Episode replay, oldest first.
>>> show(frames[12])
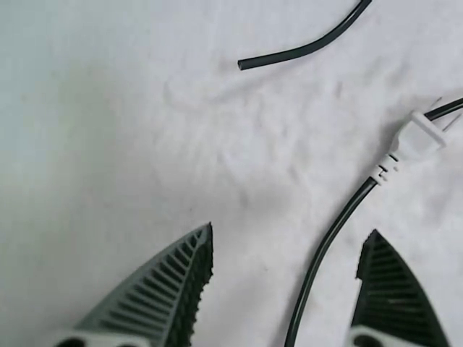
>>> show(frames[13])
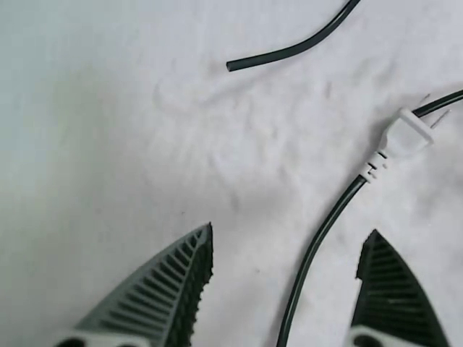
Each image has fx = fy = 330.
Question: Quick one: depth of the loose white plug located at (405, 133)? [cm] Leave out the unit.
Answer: 15.8

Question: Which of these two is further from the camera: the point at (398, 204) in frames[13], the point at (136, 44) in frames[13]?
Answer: point at (136, 44) in frames[13]

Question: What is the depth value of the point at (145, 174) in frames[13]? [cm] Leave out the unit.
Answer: 18.0

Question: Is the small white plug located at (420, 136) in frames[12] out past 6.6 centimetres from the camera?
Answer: Yes

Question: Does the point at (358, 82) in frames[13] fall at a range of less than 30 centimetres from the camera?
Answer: Yes

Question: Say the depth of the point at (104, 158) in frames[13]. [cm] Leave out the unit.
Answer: 18.5

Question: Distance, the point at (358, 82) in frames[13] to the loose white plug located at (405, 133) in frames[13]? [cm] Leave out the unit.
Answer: 3.8

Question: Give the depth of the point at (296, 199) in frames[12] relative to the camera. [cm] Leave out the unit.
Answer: 16.8

